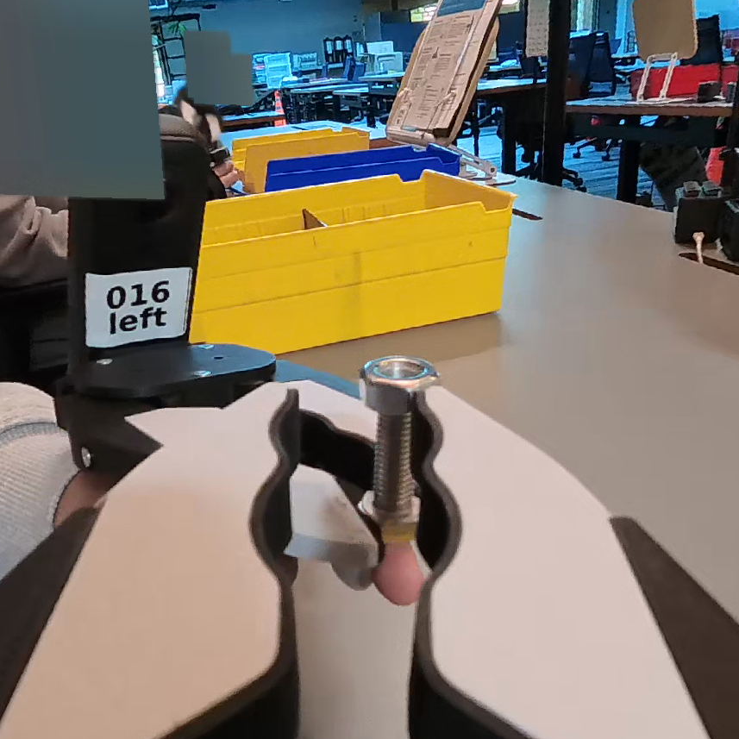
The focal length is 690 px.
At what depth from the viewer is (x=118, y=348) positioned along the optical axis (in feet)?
0.87

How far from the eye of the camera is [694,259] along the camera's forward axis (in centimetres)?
75.2

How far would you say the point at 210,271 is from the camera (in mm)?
539

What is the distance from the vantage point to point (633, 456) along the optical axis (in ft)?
1.29

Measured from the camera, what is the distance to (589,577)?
0.277ft

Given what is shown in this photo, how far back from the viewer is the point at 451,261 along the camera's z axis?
60.5 centimetres

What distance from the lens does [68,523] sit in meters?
0.09

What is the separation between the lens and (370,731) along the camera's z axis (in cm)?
23.5

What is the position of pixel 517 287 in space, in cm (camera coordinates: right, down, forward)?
(14.9, -7.8, 71.8)

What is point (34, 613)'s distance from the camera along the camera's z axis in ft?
0.25
